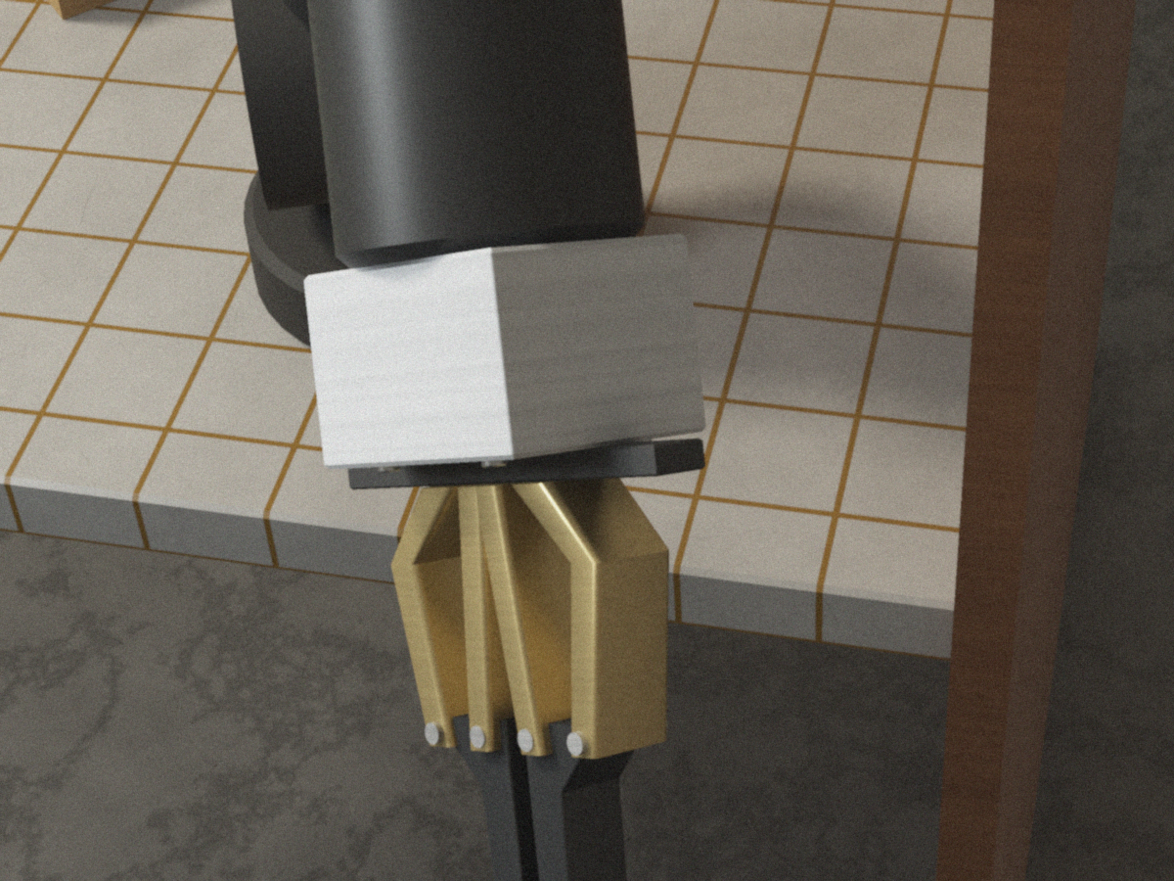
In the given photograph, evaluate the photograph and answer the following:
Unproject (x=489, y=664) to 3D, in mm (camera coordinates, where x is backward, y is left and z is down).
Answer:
(-521, 20, 45)

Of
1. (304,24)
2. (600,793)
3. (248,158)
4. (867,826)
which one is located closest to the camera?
(600,793)

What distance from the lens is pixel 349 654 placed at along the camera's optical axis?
2.017m

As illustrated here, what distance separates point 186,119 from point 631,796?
0.958 m

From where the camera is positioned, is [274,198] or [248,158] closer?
[274,198]

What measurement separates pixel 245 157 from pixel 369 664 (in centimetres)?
101.7

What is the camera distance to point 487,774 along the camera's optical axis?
528 millimetres

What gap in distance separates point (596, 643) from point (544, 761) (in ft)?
0.106

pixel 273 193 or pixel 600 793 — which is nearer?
pixel 600 793

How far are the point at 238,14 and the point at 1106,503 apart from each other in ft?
4.418

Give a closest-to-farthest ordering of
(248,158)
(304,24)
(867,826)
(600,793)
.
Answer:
(600,793) < (304,24) < (248,158) < (867,826)

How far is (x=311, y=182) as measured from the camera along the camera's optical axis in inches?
35.11

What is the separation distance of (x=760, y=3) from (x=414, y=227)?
2.037 feet

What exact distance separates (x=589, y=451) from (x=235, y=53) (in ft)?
2.059

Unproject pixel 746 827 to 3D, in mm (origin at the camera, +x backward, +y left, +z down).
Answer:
(-1878, -116, 282)

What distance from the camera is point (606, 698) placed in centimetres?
49.9

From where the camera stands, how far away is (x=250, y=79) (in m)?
0.864

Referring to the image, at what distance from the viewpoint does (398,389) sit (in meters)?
0.508

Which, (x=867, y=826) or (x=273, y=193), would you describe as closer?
(x=273, y=193)

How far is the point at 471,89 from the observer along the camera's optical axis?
489 mm

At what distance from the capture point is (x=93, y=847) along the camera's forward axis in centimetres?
189.9

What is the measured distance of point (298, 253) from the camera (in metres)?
0.936

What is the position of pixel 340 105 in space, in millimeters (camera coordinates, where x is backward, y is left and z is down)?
(-503, 48, -65)
